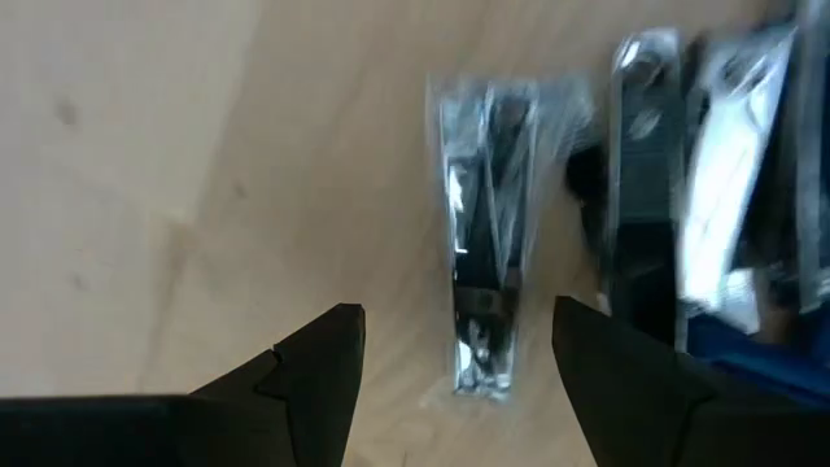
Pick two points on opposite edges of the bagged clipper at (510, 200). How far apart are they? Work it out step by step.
Real size: about 7.2 cm
Edge pixels: (509, 80), (513, 365)
Size in pixels = sqrt((513 - 509)^2 + (365 - 80)^2) = 285 px
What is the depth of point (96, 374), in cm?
12.2
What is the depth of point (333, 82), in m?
0.09
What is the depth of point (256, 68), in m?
0.09
